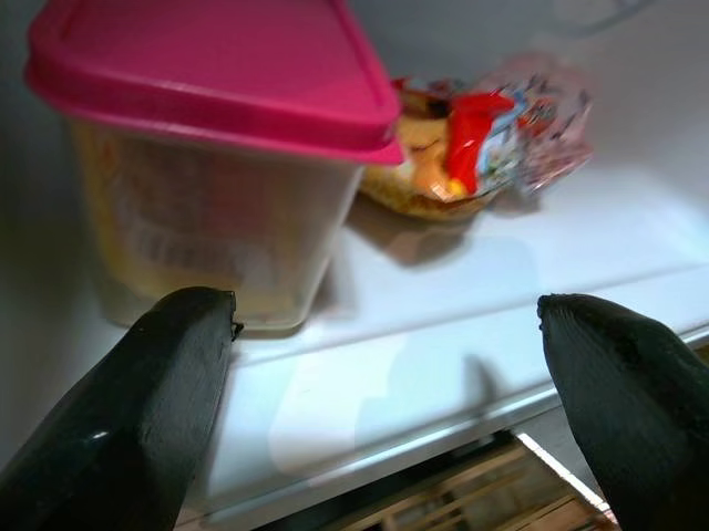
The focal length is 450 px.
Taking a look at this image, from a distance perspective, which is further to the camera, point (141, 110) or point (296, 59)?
point (296, 59)

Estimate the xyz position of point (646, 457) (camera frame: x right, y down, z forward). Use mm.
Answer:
(44, 29, 65)

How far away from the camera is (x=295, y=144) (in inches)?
3.41

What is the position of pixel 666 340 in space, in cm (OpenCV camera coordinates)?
(4.9, 1.3, 6.9)

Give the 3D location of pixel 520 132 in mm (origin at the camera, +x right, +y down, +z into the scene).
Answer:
(70, -53, 183)

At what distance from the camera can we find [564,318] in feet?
0.29

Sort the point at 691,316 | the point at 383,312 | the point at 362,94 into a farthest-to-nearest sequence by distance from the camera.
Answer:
the point at 691,316 → the point at 383,312 → the point at 362,94

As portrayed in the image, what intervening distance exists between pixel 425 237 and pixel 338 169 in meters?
0.09

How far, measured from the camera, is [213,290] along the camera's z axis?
0.09 m

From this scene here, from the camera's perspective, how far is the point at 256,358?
0.391 ft

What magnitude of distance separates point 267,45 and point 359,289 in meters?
0.08

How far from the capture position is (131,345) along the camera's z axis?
0.07 m

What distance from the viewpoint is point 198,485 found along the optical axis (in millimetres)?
96

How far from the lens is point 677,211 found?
0.28 m

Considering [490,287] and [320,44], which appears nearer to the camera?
[320,44]

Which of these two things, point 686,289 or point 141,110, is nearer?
point 141,110

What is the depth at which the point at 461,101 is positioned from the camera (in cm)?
16.4

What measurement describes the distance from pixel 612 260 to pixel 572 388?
0.16 metres

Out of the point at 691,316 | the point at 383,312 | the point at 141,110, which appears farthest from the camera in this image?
the point at 691,316

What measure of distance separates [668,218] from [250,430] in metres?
0.29

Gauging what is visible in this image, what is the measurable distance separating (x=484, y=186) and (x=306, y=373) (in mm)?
87

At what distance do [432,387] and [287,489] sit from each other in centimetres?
5.0

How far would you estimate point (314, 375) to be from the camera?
0.393 feet
